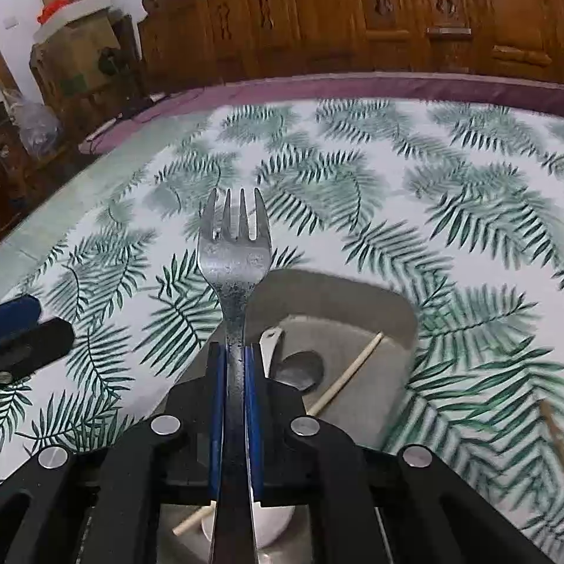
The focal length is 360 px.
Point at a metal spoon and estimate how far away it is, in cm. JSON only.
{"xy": [302, 369], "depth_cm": 24.6}
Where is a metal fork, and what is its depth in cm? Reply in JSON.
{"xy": [234, 265], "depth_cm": 13.0}
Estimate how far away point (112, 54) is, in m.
1.572
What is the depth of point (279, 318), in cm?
28.6
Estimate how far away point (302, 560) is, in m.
0.153
